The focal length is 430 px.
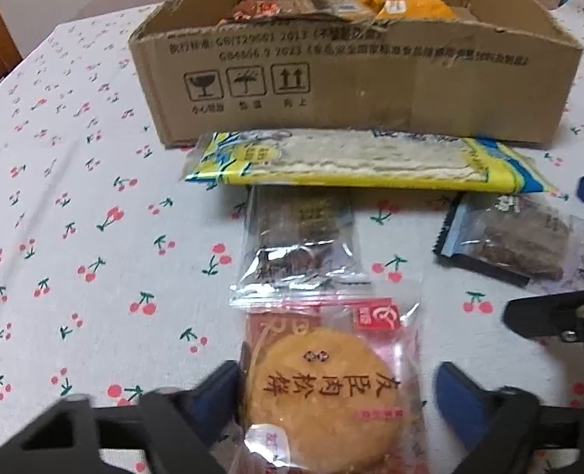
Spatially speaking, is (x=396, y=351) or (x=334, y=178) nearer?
(x=396, y=351)

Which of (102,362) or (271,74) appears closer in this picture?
(102,362)

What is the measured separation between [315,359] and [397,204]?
0.107 meters

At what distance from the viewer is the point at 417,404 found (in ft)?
0.459

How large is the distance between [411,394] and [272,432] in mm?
50

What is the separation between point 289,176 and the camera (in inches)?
7.54

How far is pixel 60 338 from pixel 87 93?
0.801 feet

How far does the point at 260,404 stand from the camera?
0.130 metres

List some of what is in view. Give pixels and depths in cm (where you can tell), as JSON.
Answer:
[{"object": "long yellow cracker packet", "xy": [363, 163], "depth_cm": 19.7}, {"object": "cherry-print table", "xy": [32, 205], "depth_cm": 24.7}, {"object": "dark clear-wrapped snack", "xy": [303, 240]}, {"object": "pink wrapper", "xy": [325, 402], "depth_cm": 12.9}, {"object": "cardboard box", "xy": [357, 86], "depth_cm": 22.1}]

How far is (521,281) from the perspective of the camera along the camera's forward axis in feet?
0.576

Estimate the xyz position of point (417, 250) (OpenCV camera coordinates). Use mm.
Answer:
(60, 6, 197)

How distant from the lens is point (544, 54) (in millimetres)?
188

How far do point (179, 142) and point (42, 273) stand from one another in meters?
0.116

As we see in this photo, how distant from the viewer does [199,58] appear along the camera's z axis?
212mm

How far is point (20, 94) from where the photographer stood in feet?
1.205

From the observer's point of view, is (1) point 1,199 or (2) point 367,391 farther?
(1) point 1,199

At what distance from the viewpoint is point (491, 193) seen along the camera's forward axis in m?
0.199

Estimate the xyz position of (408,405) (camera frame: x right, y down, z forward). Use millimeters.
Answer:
(39, 57, 132)
